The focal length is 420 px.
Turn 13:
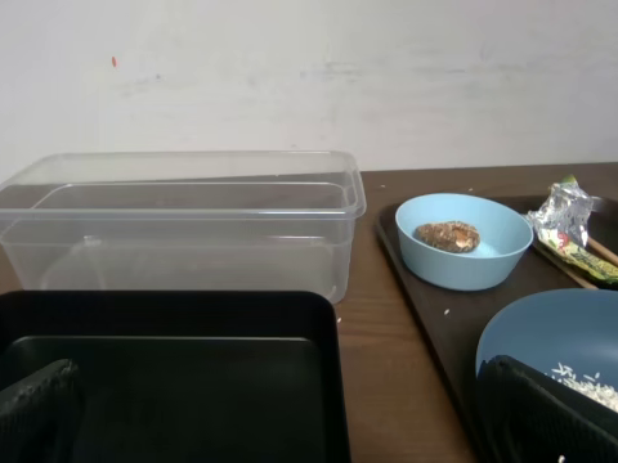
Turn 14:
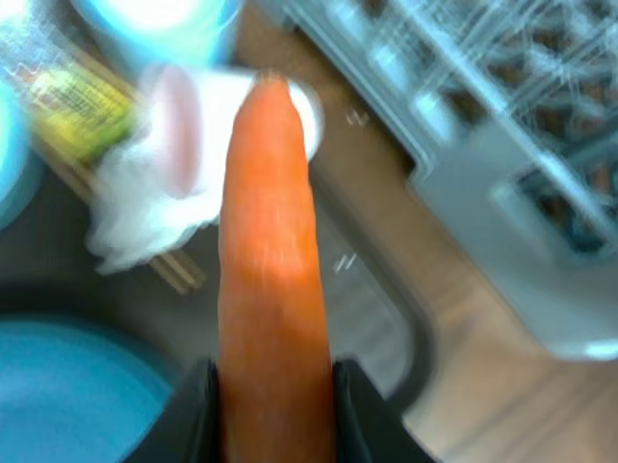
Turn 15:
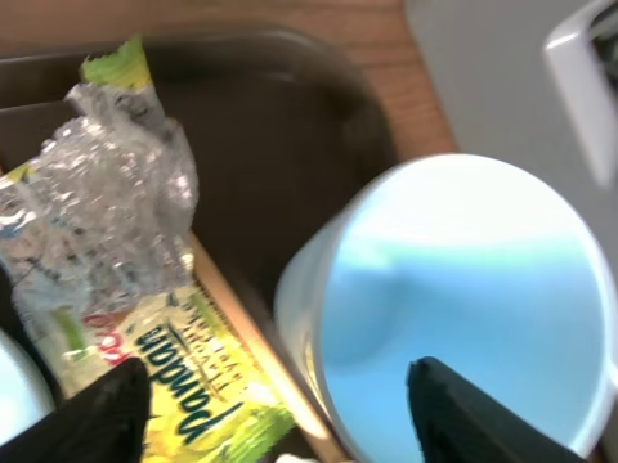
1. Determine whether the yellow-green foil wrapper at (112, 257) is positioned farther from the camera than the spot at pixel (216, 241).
no
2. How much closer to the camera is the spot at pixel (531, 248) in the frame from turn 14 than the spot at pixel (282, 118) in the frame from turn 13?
0.332 metres
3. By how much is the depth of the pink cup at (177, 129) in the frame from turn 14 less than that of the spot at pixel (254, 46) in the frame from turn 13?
0.335 metres
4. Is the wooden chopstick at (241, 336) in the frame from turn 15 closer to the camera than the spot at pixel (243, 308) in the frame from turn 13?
yes
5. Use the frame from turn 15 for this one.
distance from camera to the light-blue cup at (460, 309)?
0.150 metres
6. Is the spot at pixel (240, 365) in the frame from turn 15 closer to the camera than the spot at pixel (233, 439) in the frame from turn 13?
yes
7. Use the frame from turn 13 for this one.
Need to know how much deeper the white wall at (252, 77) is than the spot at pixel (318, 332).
0.232 metres
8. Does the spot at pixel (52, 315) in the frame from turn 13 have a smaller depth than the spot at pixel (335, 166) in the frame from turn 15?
no
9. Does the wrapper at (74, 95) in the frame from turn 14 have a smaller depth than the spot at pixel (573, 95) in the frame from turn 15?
no
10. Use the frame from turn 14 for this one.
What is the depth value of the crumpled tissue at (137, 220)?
0.238 metres
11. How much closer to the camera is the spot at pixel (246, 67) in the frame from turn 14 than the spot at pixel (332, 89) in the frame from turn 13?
0.265 metres
